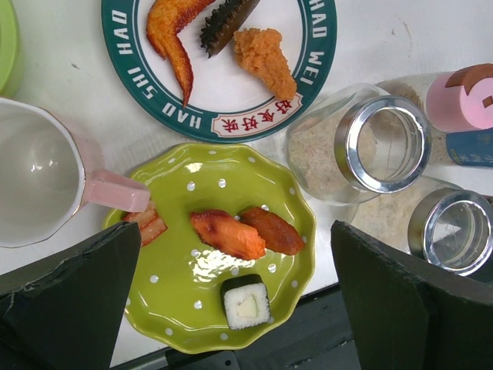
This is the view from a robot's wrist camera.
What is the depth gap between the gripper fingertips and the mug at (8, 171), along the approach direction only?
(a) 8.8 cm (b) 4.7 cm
(a)
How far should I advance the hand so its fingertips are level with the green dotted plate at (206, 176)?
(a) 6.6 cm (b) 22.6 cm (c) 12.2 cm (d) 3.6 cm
(c)
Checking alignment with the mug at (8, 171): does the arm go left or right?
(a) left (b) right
(a)
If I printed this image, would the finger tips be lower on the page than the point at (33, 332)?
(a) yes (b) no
(b)
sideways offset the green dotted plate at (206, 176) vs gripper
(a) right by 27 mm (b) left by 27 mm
(b)
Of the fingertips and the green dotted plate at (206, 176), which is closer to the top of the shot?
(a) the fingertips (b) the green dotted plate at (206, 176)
(b)
